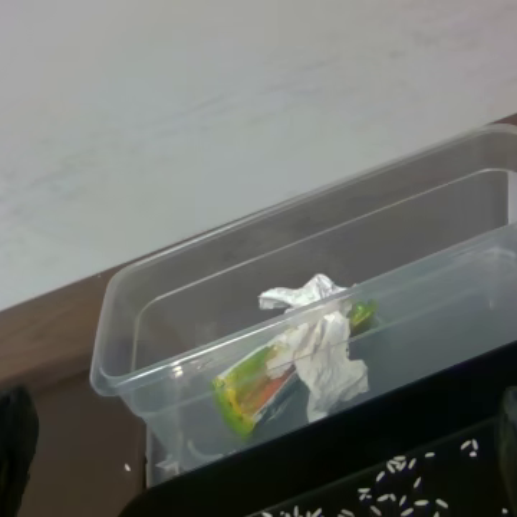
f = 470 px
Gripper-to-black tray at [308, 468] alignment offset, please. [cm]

Roughly 3 cm to the right and 14 cm down.

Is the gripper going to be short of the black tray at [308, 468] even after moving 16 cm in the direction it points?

No

